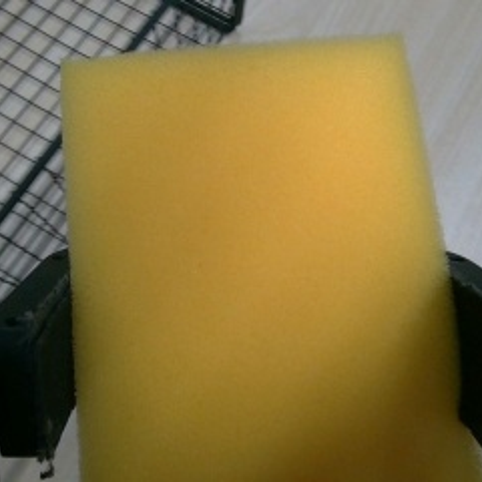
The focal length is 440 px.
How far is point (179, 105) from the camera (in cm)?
8.1
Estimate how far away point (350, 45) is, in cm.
8.3
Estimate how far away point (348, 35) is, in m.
0.245
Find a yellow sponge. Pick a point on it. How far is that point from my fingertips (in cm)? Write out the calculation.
Where the fingertips would meet: at (252, 266), depth ≈ 11.2 cm
Yellow sponge: at (250, 250), depth ≈ 7.7 cm
Ahead = object depth - fingertip depth = 7.7 - 11.2 = -3.5 cm
Right of the fingertips ≈ -0.4 cm
Down from the fingertips ≈ -0.5 cm
Straight-line distance = √(ahead² + right² + down²) = √((-3.5)² + (-0.4)² + (-0.5)²) = 3.6 cm
